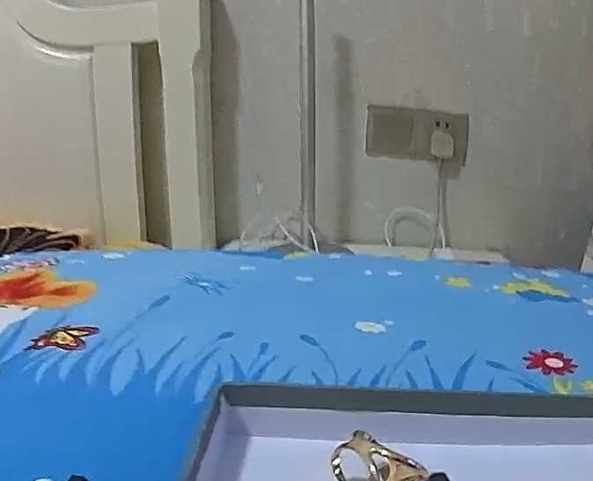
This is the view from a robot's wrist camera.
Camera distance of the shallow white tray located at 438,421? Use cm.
24.8 centimeters
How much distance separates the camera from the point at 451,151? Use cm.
92.0 centimeters
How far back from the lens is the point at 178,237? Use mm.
958 millimeters
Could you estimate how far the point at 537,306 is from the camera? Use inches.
16.2 inches
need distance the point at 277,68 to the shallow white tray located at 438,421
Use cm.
76.7 centimeters
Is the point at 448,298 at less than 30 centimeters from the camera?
No
